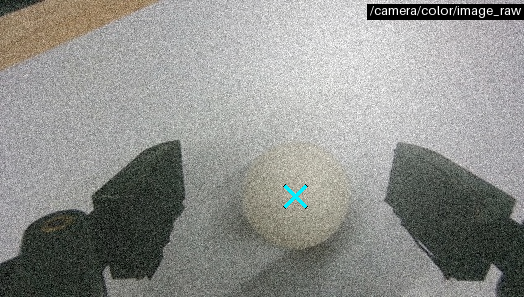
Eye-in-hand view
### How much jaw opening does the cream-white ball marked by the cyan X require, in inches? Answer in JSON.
{"result_in": 1.5}

